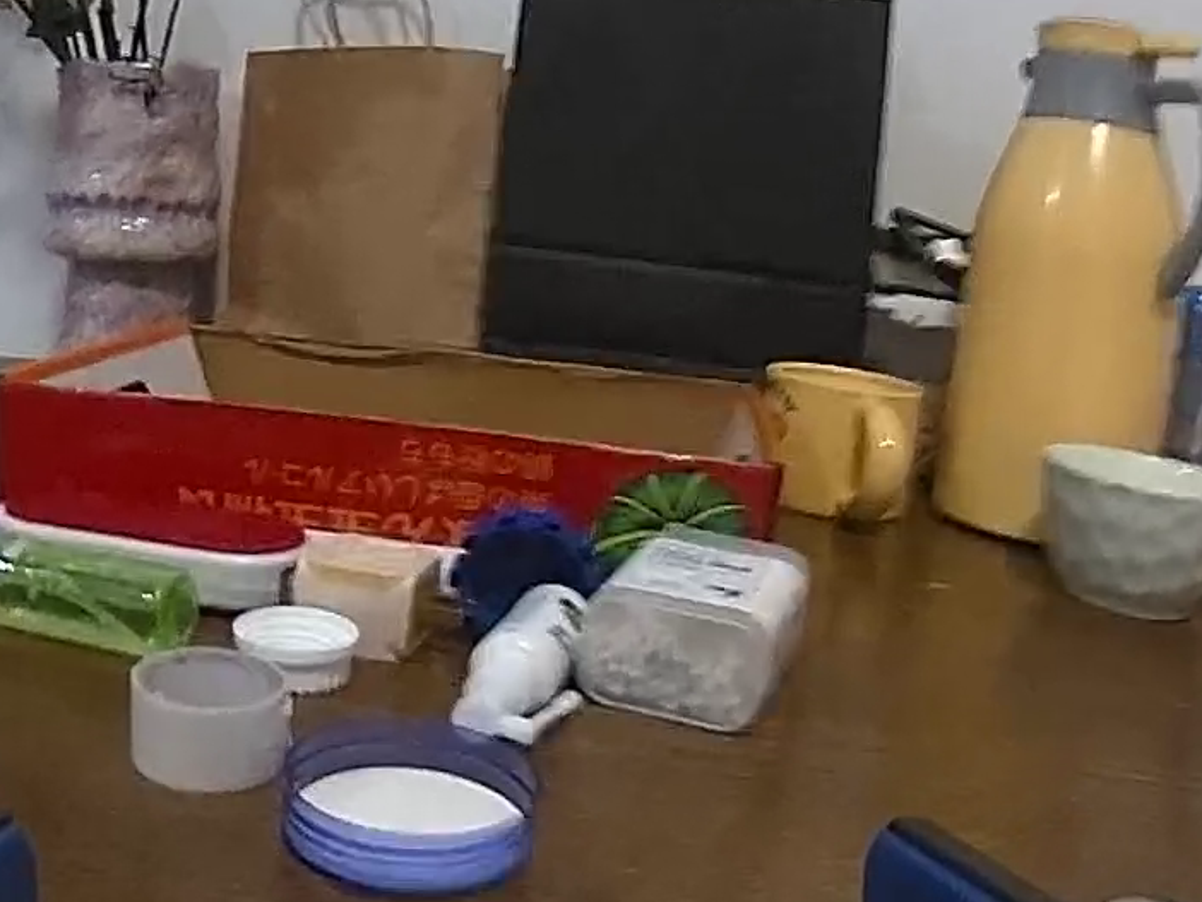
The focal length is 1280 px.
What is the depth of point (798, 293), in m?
0.799
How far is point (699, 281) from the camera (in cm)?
81.3
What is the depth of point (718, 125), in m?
0.789
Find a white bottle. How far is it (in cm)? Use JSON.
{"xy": [529, 654], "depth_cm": 39.4}
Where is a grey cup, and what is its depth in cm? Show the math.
Pixel: (208, 714)
Edge pixels: (129, 720), (290, 720)
Apparent size = 290 - 129 = 161 px
Actual size ≈ 4.4 cm
Depth = focal length · actual size / apparent size = 1280 · 4.4 / 161 = 35.0 cm
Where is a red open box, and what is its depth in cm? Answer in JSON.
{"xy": [384, 466], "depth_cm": 49.6}
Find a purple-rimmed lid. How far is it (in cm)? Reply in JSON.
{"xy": [410, 808], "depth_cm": 30.9}
